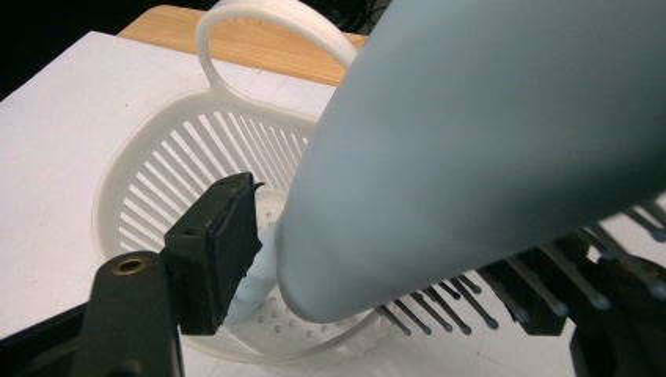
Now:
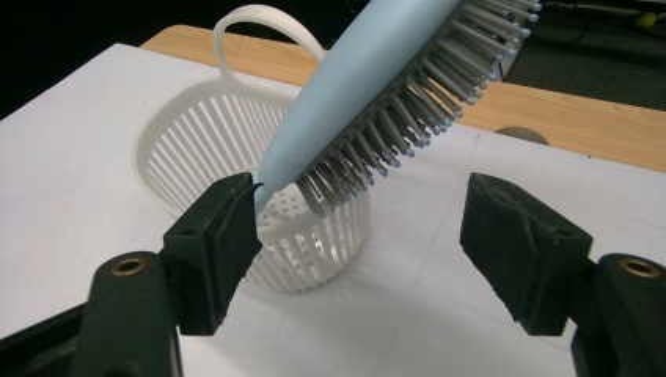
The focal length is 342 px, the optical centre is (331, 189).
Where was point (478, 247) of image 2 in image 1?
on the gripper
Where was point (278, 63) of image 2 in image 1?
[280, 50]
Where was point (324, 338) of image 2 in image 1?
out of view
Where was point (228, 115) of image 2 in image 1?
[224, 136]
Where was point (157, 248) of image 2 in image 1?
hidden
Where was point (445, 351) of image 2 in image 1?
out of view
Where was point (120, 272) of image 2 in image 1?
on the gripper
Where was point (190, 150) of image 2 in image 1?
[179, 184]
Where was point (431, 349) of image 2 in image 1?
out of view
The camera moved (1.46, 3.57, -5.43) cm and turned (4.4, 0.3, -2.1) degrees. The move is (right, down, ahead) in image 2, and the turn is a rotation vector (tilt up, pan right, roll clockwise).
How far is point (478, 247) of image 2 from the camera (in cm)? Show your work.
In image 1: it moves with the camera, so can't triangulate
Depth by eye ≈ 9.6 cm
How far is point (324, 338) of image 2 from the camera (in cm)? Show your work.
In image 1: out of view, so can't triangulate
Depth by eye ≈ 20.5 cm
